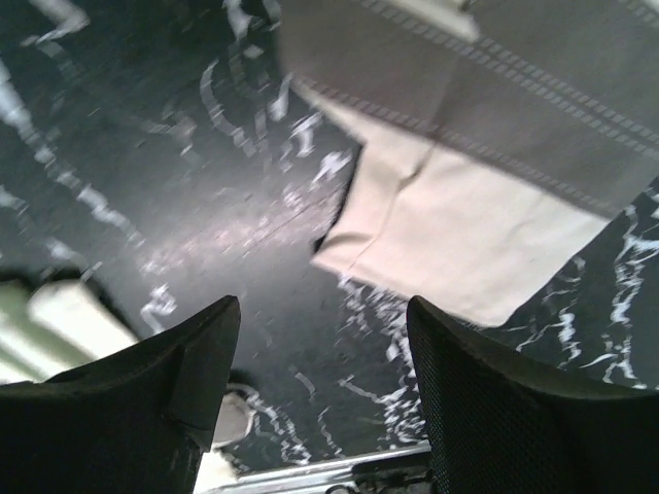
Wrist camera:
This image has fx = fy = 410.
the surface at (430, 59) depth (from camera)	15.2 cm.
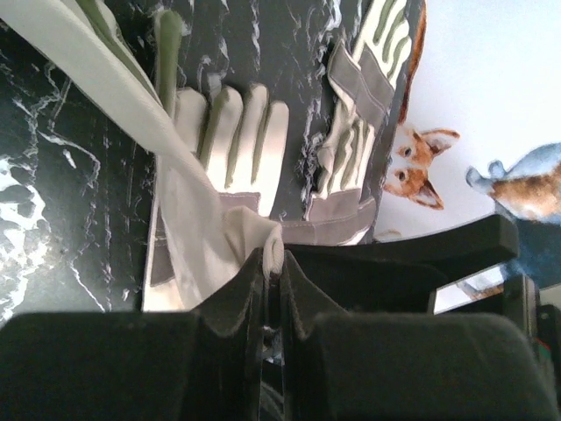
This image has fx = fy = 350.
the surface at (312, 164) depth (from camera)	42.6 cm.
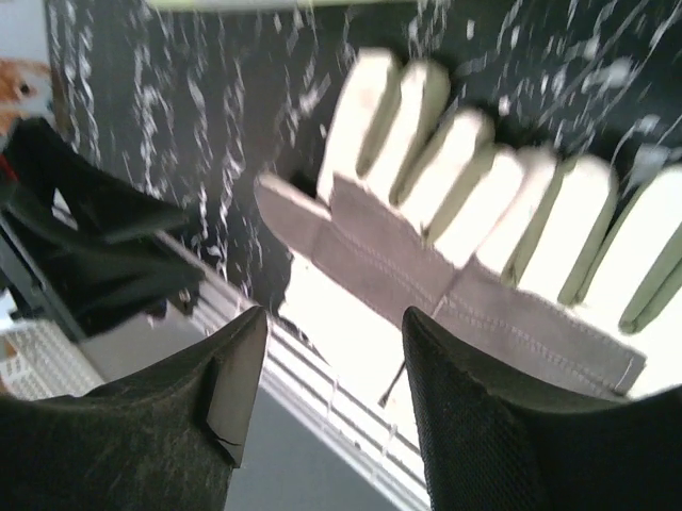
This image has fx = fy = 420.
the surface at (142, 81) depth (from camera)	44.8 cm.
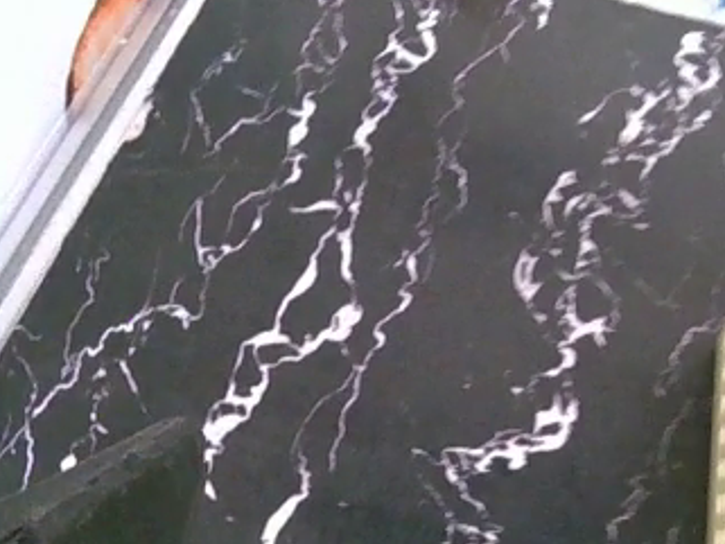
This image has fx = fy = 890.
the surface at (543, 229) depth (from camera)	43.0 cm.
